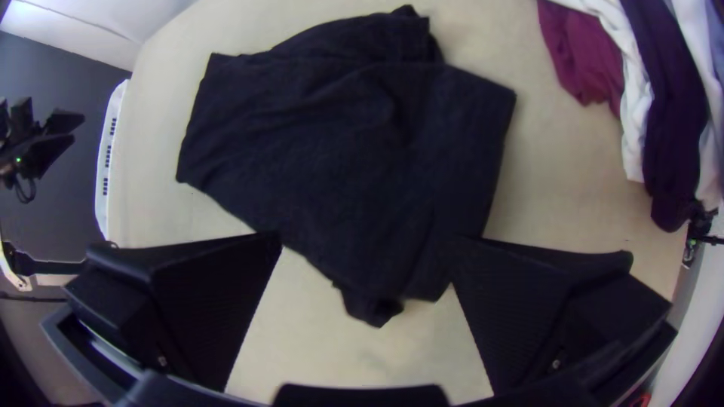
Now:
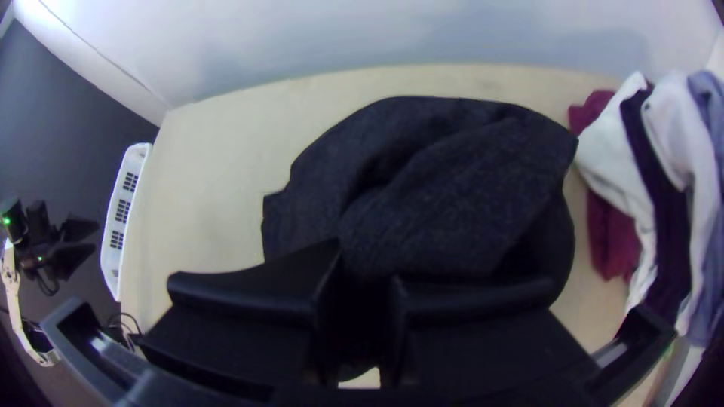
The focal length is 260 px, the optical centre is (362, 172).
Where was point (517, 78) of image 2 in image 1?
out of view
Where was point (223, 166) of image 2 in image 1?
[181, 63]
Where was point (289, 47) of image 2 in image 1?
out of view
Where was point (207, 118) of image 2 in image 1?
[172, 33]
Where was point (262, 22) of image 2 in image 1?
out of view
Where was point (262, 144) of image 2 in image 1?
[211, 30]
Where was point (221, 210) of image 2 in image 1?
[176, 99]
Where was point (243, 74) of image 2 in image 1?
out of view
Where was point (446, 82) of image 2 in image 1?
out of view
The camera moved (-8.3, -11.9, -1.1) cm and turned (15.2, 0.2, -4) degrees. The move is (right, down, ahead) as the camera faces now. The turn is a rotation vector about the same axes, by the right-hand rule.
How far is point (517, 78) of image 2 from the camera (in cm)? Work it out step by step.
In image 1: out of view, so can't triangulate
Depth by eye: about 29.2 cm
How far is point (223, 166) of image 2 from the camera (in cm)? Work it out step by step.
In image 1: (181, 63)
Lens distortion: too large to triangulate
Depth by eye: about 43.1 cm
